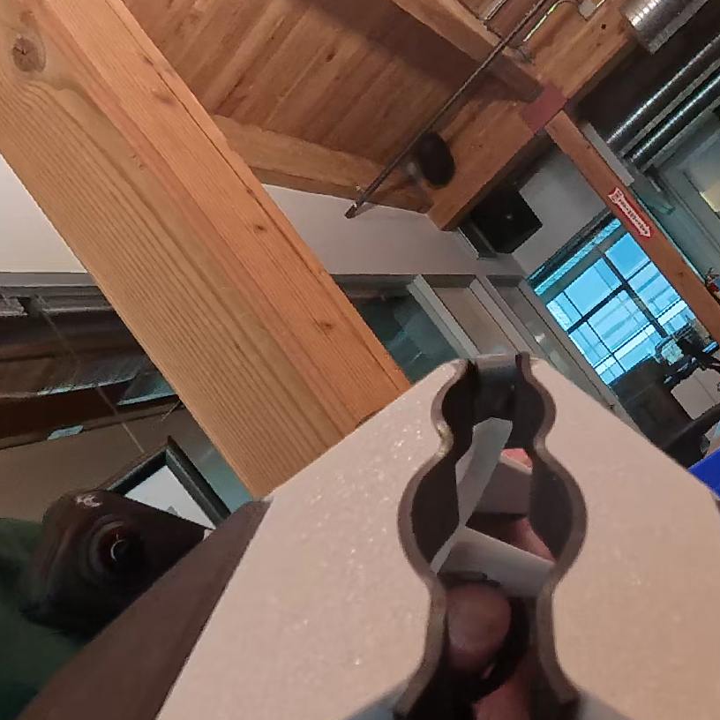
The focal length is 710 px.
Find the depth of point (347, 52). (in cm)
~434 cm

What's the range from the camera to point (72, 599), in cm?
~23 cm

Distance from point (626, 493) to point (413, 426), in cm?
~3 cm

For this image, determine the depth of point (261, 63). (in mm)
~4045 mm

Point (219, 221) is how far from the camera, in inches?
~34 in

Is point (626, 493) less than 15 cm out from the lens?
Yes

